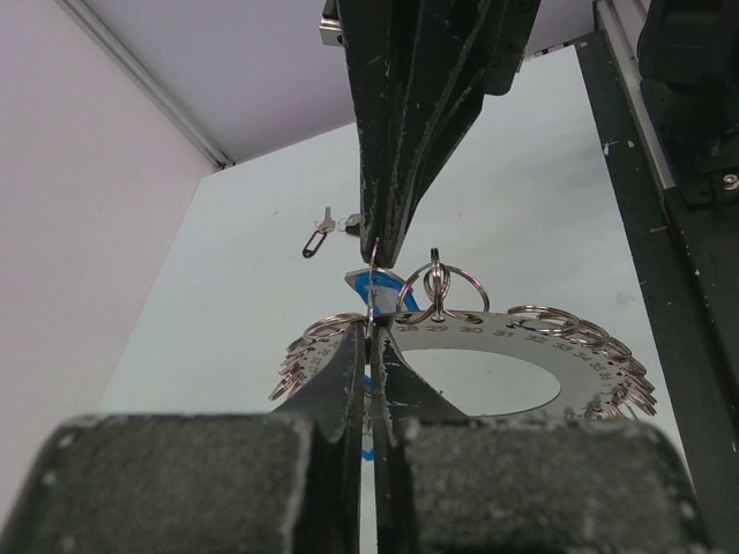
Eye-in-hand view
Give me the range from the camera to the point at x=460, y=97. In inches, please. No need to be exact. Number only.
6
What's the depth of the point at x=514, y=329 in this frame (inches)? No need to be exact. Number only.
6
In this image, which is closer: the point at x=648, y=291 or the point at x=179, y=308?
point at x=648, y=291
For the point at x=56, y=425 and the point at x=624, y=308, which is farther from the camera?
point at x=56, y=425
